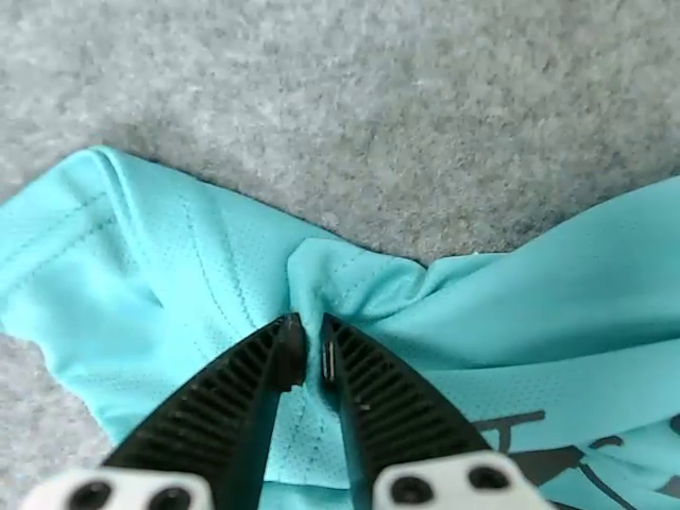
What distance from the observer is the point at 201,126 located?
0.391 feet

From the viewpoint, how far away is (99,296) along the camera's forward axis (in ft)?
0.421

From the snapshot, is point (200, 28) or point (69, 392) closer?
point (200, 28)

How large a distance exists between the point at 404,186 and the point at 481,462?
0.227 ft

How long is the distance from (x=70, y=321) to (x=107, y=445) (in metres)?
0.048

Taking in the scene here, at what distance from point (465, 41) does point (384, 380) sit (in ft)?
0.259

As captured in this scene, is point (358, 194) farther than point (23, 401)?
No

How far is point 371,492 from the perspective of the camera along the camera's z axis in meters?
0.075

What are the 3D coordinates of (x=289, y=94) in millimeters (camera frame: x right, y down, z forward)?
(-9, -37, 117)

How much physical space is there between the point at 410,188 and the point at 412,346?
0.042 m

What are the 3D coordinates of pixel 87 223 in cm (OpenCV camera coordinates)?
(-6.1, -0.7, 12.3)

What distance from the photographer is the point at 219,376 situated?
0.102 meters

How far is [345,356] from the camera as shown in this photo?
112mm

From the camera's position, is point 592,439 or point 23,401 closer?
point 592,439

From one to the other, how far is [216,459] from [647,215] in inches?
4.32

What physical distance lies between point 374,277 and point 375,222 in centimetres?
1.5

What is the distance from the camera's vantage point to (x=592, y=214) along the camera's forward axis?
0.387 ft

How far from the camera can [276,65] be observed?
114 millimetres

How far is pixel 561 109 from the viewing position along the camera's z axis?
0.118 meters

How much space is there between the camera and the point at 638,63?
11.4cm

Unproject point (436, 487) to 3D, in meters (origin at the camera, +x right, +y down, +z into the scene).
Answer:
(0.016, 0.035, 0.071)
